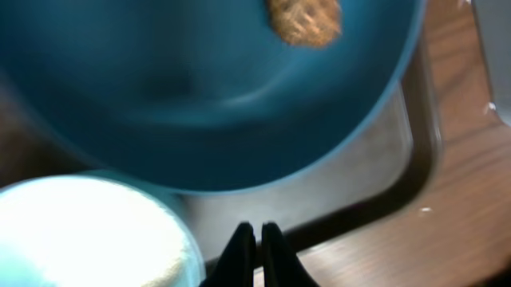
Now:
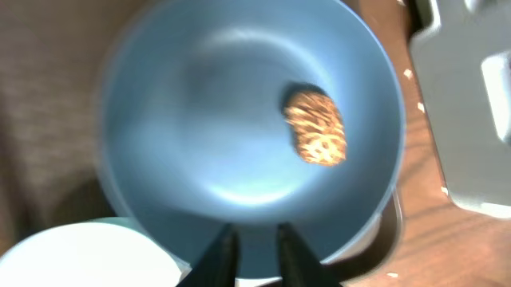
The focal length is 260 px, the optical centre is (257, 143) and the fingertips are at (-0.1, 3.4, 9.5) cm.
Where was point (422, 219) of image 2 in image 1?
[463, 143]
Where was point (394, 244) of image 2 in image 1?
[431, 174]
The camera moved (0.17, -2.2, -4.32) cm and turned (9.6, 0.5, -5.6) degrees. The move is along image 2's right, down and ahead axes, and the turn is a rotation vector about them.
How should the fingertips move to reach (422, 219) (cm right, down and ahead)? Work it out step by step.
In image 1: (463, 143)
Lens distortion: small
With the camera's turn undone = (463, 143) rotated by (-9.6, -0.5, 5.6) degrees = (460, 207)
Disparity in x = 460 - 422 = 38 px
Pixels from centre = 460 - 257 = 203 px
Depth = (focal length * move right - pixels from centre * move ahead) / disparity = (260 * 0.17 - 203 * (-4.32)) / 38 = (44.2 - (-876.96)) / 38 = 921.16 / 38 = 24.2 cm
Right of the camera: about 15.6 cm
Down from the camera: about 7.1 cm
From the fingertips = (right, down, depth) - fingertips = (15.6, 7.1, 24.2) - (-0.1, 3.4, 9.5) = (15.7, 3.7, 14.7) cm
Between the fingers? no
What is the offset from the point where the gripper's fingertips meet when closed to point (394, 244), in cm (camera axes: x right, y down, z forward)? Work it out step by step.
In image 1: (431, 174)
Lens distortion: small
With the camera's turn undone = (431, 174) rotated by (-9.6, -0.5, 5.6) degrees = (429, 237)
Disparity in x = 429 - 394 = 35 px
Pixels from centre = 429 - 257 = 172 px
Depth = (focal length * move right - pixels from centre * move ahead) / disparity = (260 * 0.17 - 172 * (-4.32)) / 35 = (44.2 - (-743.04)) / 35 = 787.24 / 35 = 22.5 cm
Right of the camera: about 12.0 cm
Down from the camera: about 8.8 cm
From the fingertips = (right, down, depth) - fingertips = (12.0, 8.8, 22.5) - (-0.1, 3.4, 9.5) = (12.1, 5.4, 13.0) cm
Between the fingers? no
